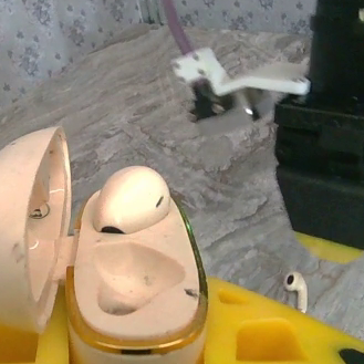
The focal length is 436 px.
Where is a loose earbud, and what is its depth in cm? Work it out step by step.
Position in the image: (298, 287)
Opposite edges: (290, 274), (307, 308)
Apparent span = √((307 - 290)² + (308 - 274)²) = 38 px
Physical span ≈ 2.6 cm
Distance from the camera = focal length × physical span / apparent span = 436 × 2.6 / 38 = 29.8 cm
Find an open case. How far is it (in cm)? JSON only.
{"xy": [129, 285], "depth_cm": 7.1}
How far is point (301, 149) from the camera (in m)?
0.22
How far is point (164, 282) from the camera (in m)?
0.07
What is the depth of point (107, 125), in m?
0.56
